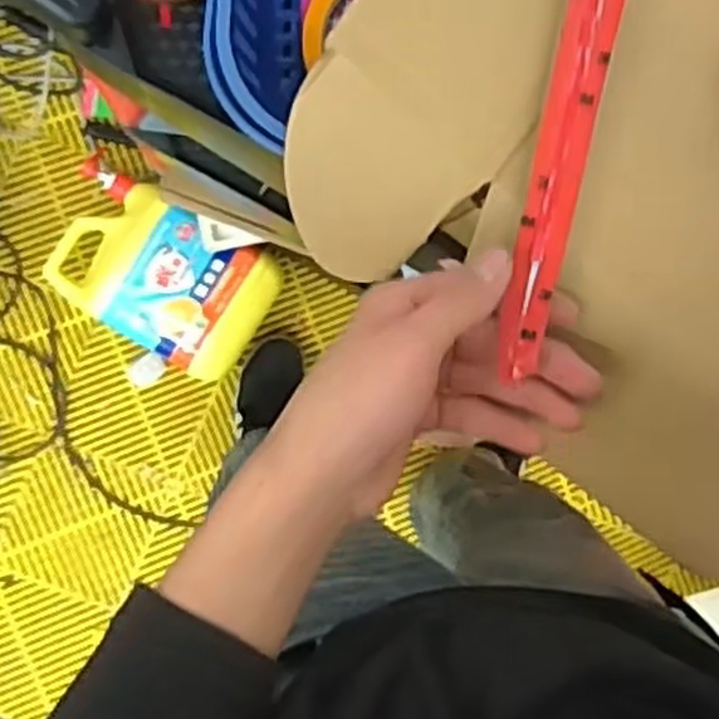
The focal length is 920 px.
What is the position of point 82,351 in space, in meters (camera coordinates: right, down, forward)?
(-0.388, -0.016, 1.321)

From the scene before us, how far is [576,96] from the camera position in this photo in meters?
0.41

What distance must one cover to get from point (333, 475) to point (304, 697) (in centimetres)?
9.7

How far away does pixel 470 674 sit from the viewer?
0.38 m

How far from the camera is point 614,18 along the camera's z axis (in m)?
0.40

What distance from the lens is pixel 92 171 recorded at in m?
1.26

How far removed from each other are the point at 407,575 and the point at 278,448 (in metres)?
0.20

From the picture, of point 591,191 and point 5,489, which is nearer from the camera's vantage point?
point 591,191

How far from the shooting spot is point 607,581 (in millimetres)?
664

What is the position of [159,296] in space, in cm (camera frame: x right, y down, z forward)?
(-25.6, -8.5, 119.7)

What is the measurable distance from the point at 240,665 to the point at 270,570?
0.05 meters

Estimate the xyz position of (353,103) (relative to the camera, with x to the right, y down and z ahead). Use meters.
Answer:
(-0.002, -0.112, 0.395)

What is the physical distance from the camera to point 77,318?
131.6 cm

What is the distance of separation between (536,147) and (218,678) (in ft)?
0.87

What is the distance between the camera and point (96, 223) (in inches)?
48.93

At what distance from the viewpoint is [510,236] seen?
1.366ft

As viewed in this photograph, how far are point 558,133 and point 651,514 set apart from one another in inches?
7.73

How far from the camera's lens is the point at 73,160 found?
1291mm

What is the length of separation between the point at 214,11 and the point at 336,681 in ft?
0.96
